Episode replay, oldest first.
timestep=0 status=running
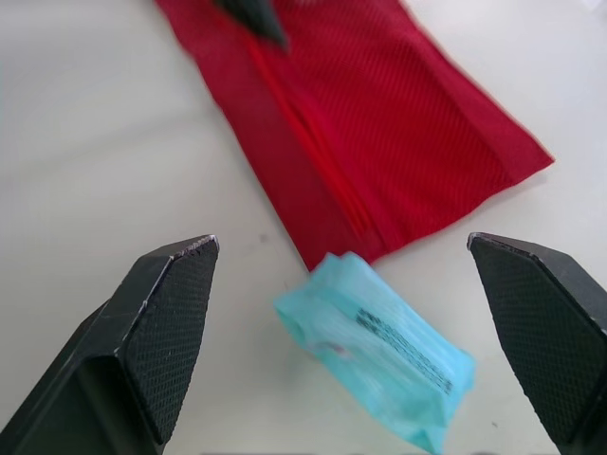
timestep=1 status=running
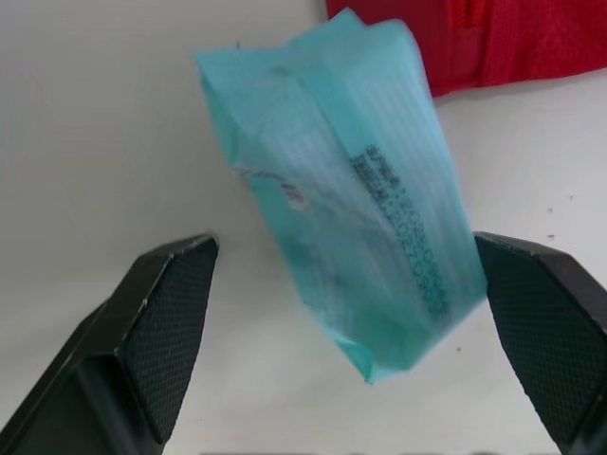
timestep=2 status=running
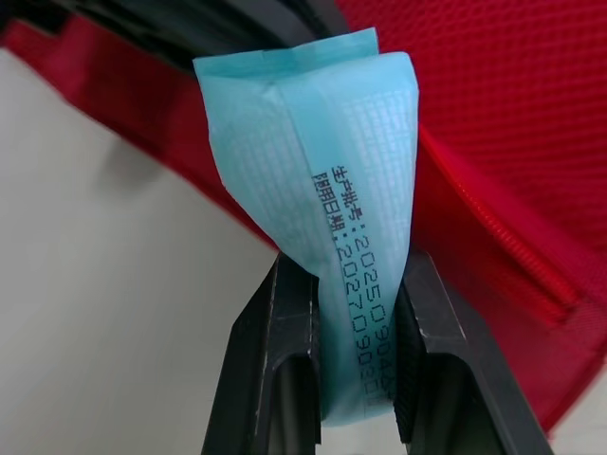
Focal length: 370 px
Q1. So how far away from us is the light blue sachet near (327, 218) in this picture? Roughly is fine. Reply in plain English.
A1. 0.06 m from the camera.

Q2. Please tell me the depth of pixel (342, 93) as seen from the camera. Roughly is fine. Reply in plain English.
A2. About 0.06 m from the camera.

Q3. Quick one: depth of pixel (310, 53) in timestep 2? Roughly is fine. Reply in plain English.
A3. Depth: 0.07 m.

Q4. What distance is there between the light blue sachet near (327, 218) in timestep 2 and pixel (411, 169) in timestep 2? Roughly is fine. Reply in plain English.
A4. 0.02 m

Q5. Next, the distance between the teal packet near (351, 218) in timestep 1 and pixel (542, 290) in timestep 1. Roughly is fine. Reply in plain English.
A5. The distance is about 0.04 m.

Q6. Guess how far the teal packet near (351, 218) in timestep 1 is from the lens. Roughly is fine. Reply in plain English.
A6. Estimated at 0.08 m.

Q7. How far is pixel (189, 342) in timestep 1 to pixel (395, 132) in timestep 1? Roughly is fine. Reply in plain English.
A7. I'd say 0.06 m.

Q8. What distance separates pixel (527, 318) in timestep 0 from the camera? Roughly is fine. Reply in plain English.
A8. I'd estimate 0.07 m.

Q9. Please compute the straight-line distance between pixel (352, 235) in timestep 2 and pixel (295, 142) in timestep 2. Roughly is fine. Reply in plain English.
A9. My estimate is 0.02 m.

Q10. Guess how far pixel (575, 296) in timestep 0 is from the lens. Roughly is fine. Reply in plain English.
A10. Depth: 0.06 m.

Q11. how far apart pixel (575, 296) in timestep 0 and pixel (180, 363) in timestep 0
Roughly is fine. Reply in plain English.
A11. About 0.07 m, straight-line.

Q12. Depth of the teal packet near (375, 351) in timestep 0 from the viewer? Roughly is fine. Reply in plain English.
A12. Estimated at 0.14 m.

